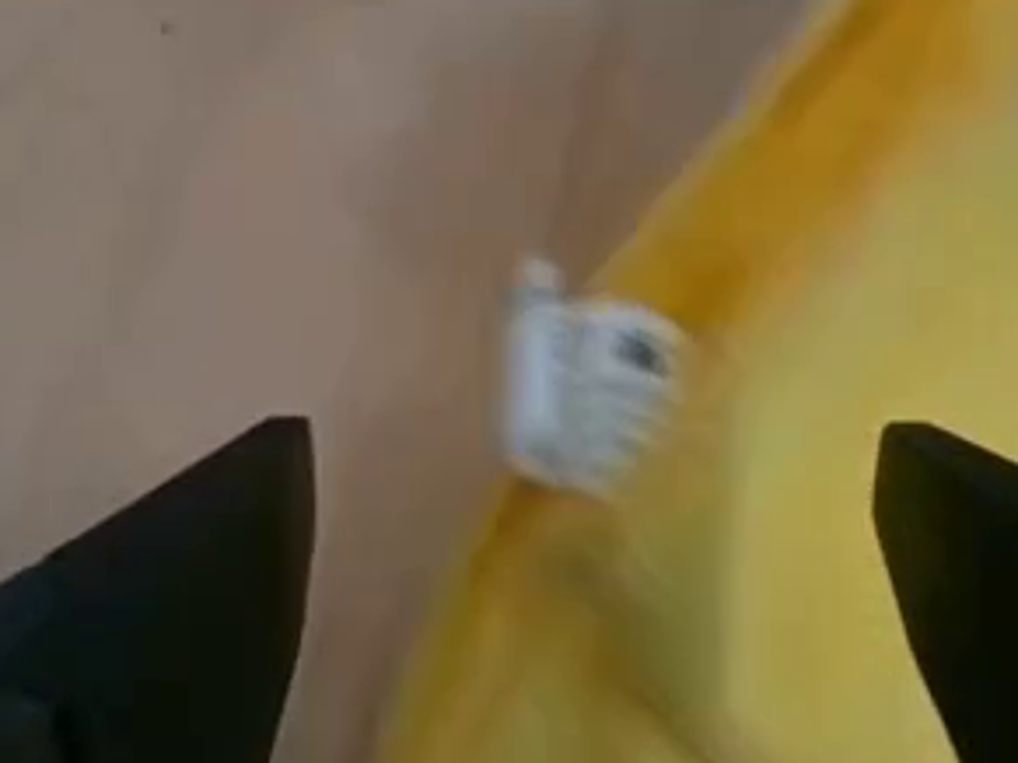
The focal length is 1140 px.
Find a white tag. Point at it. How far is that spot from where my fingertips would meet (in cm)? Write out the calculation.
Where the fingertips would meet: pixel (576, 497), depth ≈ 10.9 cm
White tag: pixel (582, 383), depth ≈ 12.7 cm
Forward = object depth - fingertip depth = 12.7 - 10.9 = 1.8 cm
Right of the fingertips ≈ 0.2 cm
Down from the fingertips ≈ -1.0 cm
Total distance = √(forward² + right² + down²) = √(1.8² + 0.2² + (-1.0)²) = 2.1 cm
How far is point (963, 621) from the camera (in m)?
0.087
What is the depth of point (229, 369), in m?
0.120
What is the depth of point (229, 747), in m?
0.092
